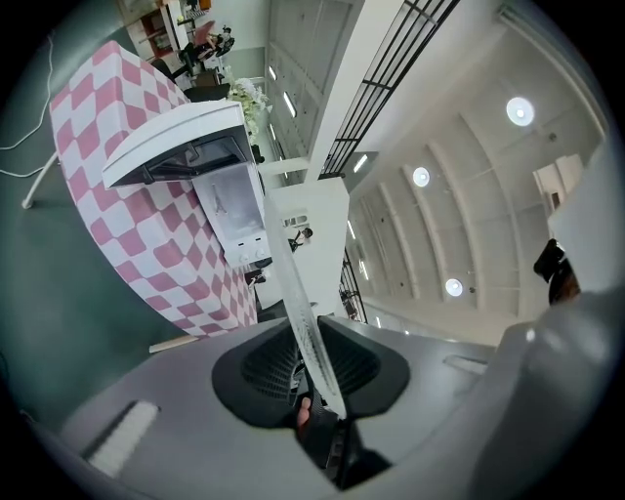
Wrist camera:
From this vantage point, how far off is the spot at pixel x=312, y=327 in feet? Answer: ~0.3 ft.
Tell me if the spot at x=405, y=183 is nearer to the camera than 7 ft. Answer: No.
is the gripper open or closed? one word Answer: Closed
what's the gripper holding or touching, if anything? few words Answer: A thin, flat whitish piece
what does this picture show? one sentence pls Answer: A sideways fisheye view from a gripper in a large white-walled indoor space, with a white machine on a table covered in a pink and white checkered cloth.
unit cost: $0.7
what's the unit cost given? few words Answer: $0.7 per unit
What's the camera depth reading for the spot at x=341, y=212 in feet? Answer: ~13.6 ft.
